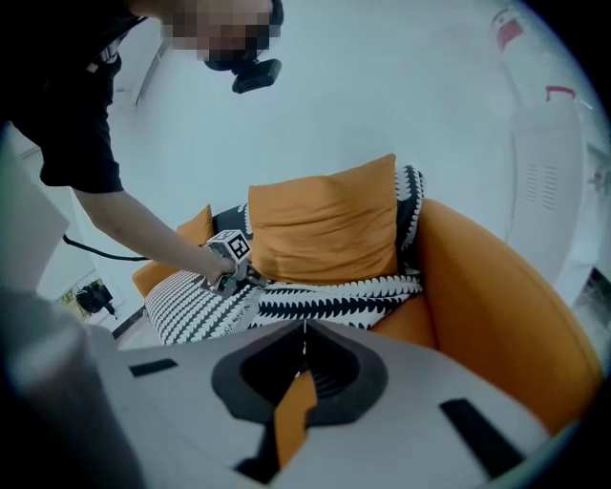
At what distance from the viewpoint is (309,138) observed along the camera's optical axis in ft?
1.73

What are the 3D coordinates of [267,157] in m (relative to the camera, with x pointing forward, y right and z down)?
(0.622, -0.194, -0.427)

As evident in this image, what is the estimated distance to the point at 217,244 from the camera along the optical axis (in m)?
0.31

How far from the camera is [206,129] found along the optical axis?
65.7 cm

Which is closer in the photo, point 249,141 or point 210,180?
point 249,141

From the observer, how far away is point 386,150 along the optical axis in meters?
0.46

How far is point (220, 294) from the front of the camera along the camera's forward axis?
311 millimetres

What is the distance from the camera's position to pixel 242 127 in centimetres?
59.6

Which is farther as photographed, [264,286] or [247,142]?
[247,142]

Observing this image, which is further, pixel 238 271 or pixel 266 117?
pixel 266 117

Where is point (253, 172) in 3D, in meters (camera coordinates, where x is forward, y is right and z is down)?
(0.683, -0.285, -0.382)

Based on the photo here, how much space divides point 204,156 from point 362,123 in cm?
93.9

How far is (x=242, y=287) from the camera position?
0.35 m

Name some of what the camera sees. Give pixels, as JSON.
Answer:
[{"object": "blanket", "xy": [325, 301]}]

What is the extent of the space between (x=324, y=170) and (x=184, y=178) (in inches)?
43.74

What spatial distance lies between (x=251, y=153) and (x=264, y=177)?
15.6 cm

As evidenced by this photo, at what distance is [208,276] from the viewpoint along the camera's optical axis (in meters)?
0.30

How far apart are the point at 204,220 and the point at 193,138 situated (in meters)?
0.60
